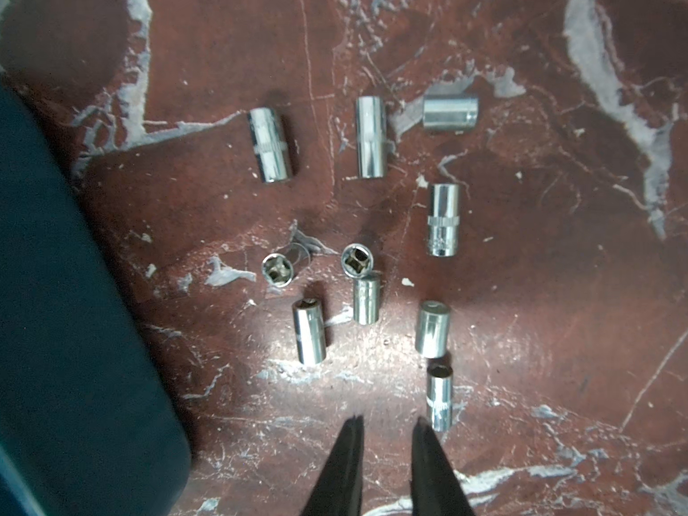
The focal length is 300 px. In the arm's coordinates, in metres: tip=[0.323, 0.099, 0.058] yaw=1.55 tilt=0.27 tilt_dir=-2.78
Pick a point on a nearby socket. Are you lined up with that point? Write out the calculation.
Nearby socket: pixel (438, 398)
Where the gripper would land: (397, 353)
Offset right in the image ~ 0.019 m
Offset up in the image ~ -0.014 m
Image right, in the arm's axes = (cos(yaw), sin(yaw)) = (cos(1.55), sin(1.55)) = (0.021, 1.000)
Image up, in the arm's axes = (-sin(yaw), cos(yaw)) = (-1.000, 0.021)
Move = offset right * image right + offset up * image up = 0.019 * (0.021, 1.000) + (-0.014) * (-1.000, 0.021) = (0.014, 0.019) m
Target = tip + move = (0.323, 0.099) + (0.014, 0.019) = (0.337, 0.118) m
Distance to move = sqrt(0.014**2 + 0.019**2) = 0.024 m
Lined up (within 0.02 m)? 0.024 >= 0.02, so no
